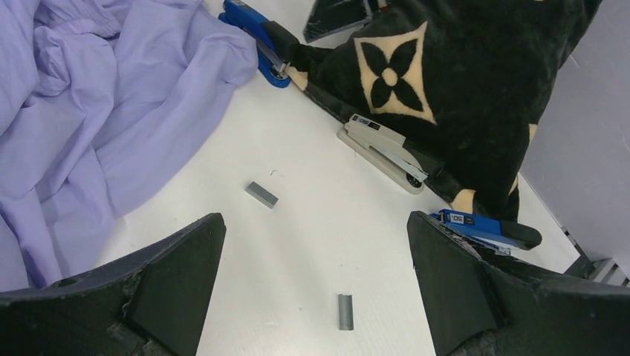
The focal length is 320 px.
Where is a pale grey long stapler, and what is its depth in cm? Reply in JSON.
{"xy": [374, 141], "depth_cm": 45.1}
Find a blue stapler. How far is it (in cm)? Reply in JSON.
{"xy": [504, 235], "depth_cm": 43.5}
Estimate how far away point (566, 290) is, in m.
0.061
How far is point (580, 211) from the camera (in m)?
0.645
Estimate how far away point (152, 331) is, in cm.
8.5
